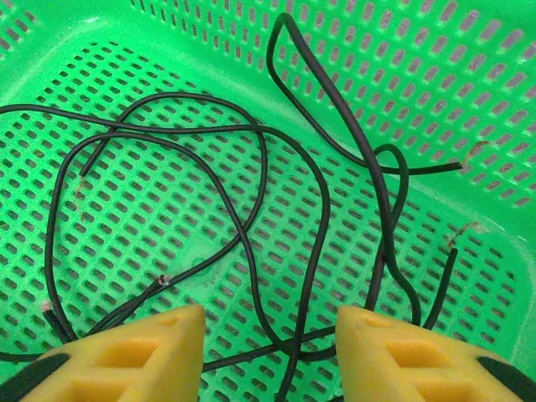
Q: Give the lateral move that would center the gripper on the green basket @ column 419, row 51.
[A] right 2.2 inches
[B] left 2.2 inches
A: A
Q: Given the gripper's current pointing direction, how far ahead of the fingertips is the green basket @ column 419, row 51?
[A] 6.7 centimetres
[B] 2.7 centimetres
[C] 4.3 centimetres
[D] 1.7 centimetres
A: A
